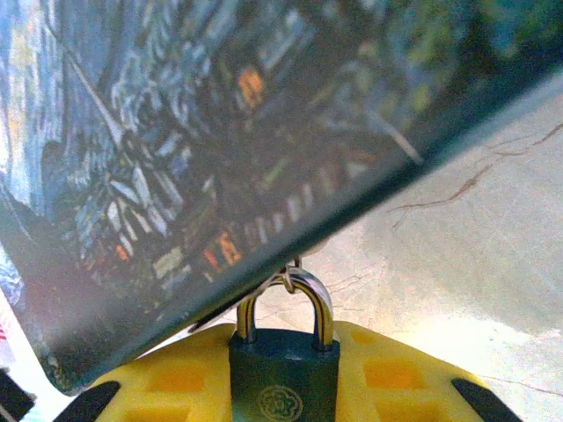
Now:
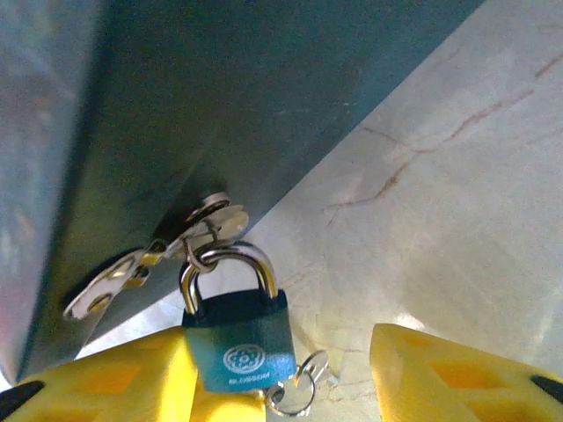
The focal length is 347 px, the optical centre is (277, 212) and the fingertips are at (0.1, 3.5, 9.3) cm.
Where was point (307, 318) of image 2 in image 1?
[359, 322]
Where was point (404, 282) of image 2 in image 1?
[474, 285]
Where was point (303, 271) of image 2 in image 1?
[360, 273]
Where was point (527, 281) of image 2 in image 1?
out of view
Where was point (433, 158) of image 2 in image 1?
[519, 161]
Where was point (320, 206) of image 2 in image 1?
[387, 208]
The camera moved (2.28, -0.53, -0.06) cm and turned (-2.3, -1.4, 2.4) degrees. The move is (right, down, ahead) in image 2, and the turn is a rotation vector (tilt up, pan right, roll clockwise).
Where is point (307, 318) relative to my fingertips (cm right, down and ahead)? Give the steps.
Same point in image 1: (359, 322)
Lens distortion: small
Corrected for the turn = (359, 322) rotated by (2.3, 1.4, -2.4) degrees = (371, 304)
Shift in x = 371 − 307 = 64 px
Pixels from centre = 371 − 277 = 94 px
Depth = (focal length × move right − pixels from centre × move ahead) ÷ shift = (347 × 2.28 − 94 × (-0.06)) ÷ 64 = (791.16 − (-5.64)) ÷ 64 = 796.8 ÷ 64 = 12.4 cm
Right of the camera = (x − centre x) × depth ÷ focal length = (307 − 277) × 12.4 ÷ 347 = 1.1 cm
Down from the camera = (y − centre y) × depth ÷ focal length = (318 − 212) × 12.4 ÷ 347 = 3.8 cm
Offset = (right, down, depth) − fingertips = (1.1, 3.8, 12.4) − (0.1, 3.5, 9.3) = (1.0, 0.3, 3.1) cm
Is that point where the fingertips would close? no
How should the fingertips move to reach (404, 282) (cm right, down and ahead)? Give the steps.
Same point in image 1: (474, 285)
Lens distortion: small
Corrected for the turn = (474, 285) rotated by (2.3, 1.4, -2.4) degrees = (487, 263)
Shift in x = 487 − 404 = 83 px
Pixels from centre = 487 − 277 = 210 px
Depth = (focal length × move right − pixels from centre × move ahead) ÷ shift = (347 × 2.28 − 210 × (-0.06)) ÷ 83 = (791.16 − (-12.6)) ÷ 83 = 803.76 ÷ 83 = 9.7 cm
Right of the camera = (x − centre x) × depth ÷ focal length = (404 − 277) × 9.7 ÷ 347 = 3.6 cm
Down from the camera = (y − centre y) × depth ÷ focal length = (282 − 212) × 9.7 ÷ 347 = 2.0 cm
Offset = (right, down, depth) − fingertips = (3.6, 2.0, 9.7) − (0.1, 3.5, 9.3) = (3.5, -1.5, 0.4) cm
Is that point where the fingertips would close? maybe
